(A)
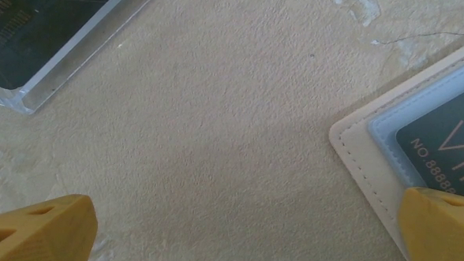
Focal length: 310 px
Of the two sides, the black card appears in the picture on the right.
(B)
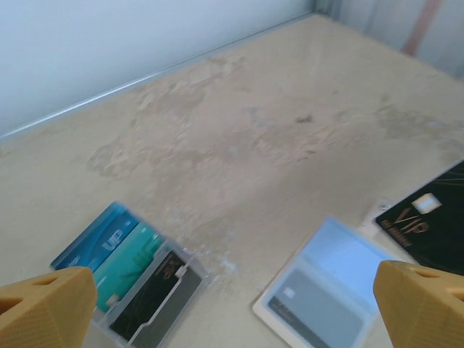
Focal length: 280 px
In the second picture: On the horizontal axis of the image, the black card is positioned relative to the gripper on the left.
